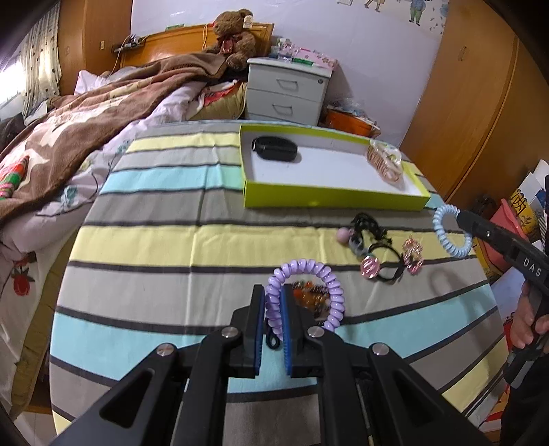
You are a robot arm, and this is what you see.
Which of the spot at pixel <348, 98> and the spot at pixel <418, 262> is at the greater distance from the camera?

spot at pixel <348, 98>

How far into the scene is the spot at pixel <334, 397>, counting from the camera (cm)?

4.7

Does the spot at pixel <258, 190> lie farther from the camera than the spot at pixel <114, 316>? Yes or no?

yes

